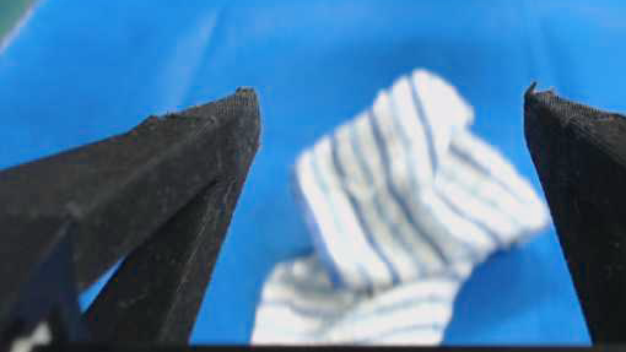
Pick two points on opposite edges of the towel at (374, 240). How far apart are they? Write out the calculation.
Real span ~ 12.3 cm
Edge pixels: (305, 152), (444, 330)
Span in the image = sqrt((444 - 305)**2 + (330 - 152)**2) = 226 px
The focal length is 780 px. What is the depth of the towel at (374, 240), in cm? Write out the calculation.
Depth = focal length * real span / span in the image = 780 * 12.3 / 226 = 42.5 cm
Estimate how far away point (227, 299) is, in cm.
41.9
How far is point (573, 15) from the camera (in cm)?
62.7
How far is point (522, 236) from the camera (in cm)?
41.1
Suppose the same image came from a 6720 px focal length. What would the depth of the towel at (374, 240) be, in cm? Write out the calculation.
Depth = focal length * real span / span in the image = 6720 * 12.3 / 226 = 365.7 cm
